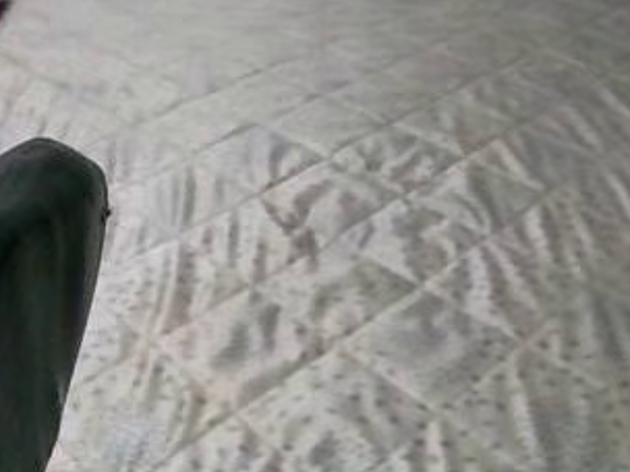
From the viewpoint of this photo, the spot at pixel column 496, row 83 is 38 in away.
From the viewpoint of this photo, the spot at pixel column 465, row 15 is 45 in away.
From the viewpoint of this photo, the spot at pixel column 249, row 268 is 28 in away.
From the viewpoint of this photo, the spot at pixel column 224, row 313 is 26 in away.
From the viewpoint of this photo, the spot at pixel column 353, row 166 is 33 in away.
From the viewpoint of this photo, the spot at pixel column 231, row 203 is 31 in away.
